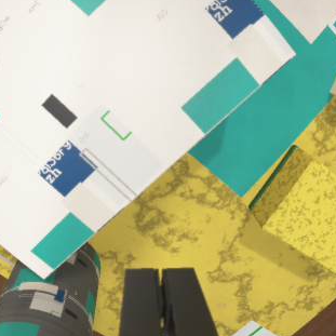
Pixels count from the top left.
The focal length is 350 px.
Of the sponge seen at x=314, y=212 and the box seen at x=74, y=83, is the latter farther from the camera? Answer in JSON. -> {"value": false}
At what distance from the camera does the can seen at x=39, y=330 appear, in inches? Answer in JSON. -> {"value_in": 6.1}
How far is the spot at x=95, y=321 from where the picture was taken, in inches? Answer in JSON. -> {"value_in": 11.3}
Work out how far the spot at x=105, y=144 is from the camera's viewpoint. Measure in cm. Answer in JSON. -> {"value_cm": 14.7}
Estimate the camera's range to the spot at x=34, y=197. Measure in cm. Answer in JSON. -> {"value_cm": 15.2}
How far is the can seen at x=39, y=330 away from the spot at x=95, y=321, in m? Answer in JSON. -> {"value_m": 0.146}
